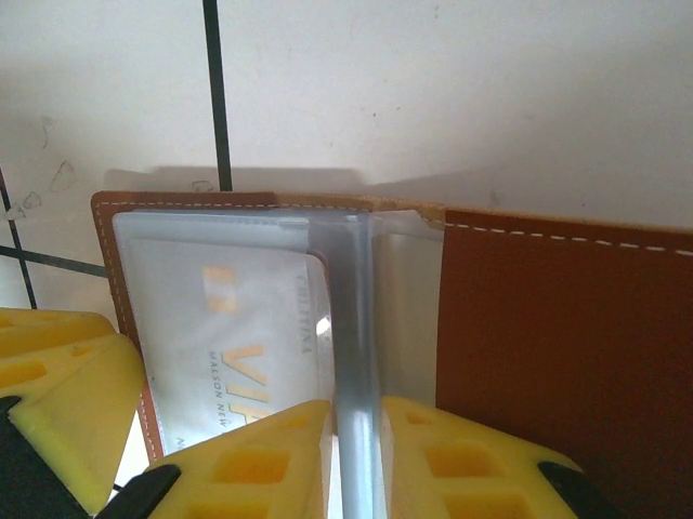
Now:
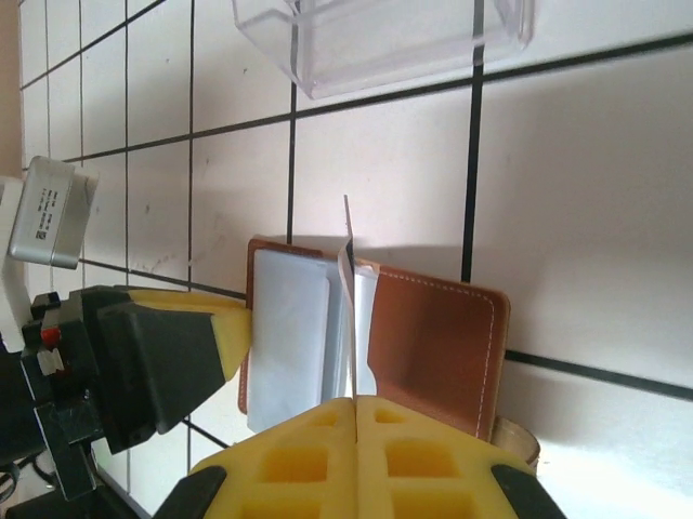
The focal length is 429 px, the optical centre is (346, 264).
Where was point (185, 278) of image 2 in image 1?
[9, 243]
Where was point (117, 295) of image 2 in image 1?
out of view
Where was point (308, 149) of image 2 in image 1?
out of view
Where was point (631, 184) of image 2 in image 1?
out of view
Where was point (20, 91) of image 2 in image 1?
out of view
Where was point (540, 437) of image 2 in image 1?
out of view
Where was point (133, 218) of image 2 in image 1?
out of view
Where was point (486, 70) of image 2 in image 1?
out of view
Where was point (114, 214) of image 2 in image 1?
out of view
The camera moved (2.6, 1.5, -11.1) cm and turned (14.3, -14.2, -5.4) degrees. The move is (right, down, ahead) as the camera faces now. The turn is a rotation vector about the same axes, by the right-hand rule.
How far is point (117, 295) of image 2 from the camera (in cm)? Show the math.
Match in image 1: out of view, so can't triangulate
Depth: about 21.4 cm
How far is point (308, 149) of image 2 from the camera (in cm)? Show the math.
Match in image 1: out of view, so can't triangulate
Depth: about 21.6 cm
